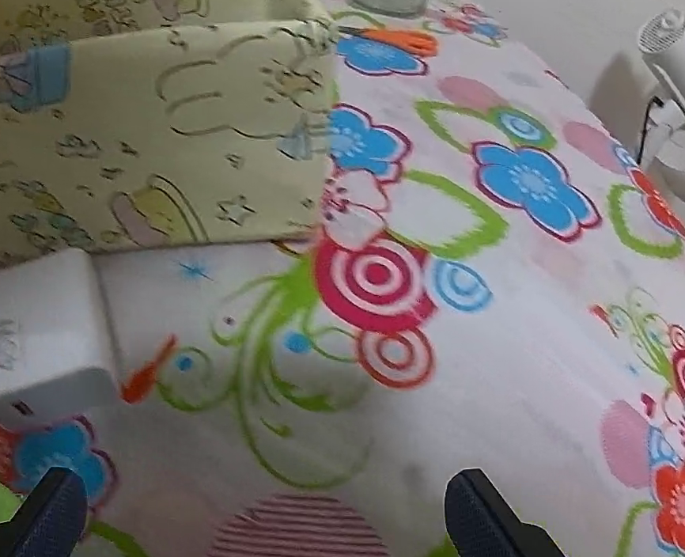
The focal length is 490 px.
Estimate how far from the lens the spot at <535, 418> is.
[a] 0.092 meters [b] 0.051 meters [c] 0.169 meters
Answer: c
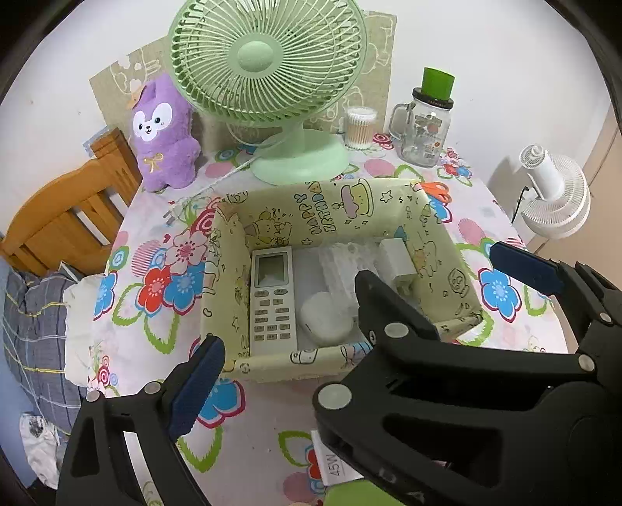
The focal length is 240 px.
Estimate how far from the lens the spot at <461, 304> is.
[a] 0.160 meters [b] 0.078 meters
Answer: a
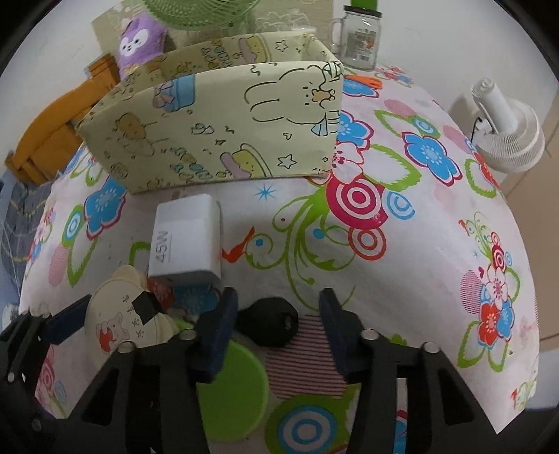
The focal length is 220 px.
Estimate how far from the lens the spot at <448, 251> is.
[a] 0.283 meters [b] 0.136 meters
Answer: b
